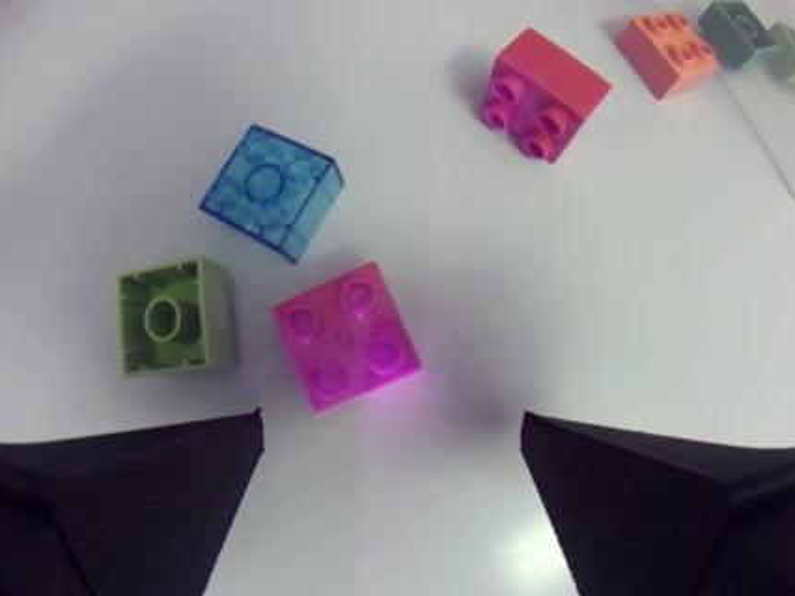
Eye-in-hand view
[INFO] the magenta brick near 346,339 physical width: 1.2 in
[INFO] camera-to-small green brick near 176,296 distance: 4.6 in
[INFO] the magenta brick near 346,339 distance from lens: 4.3 in
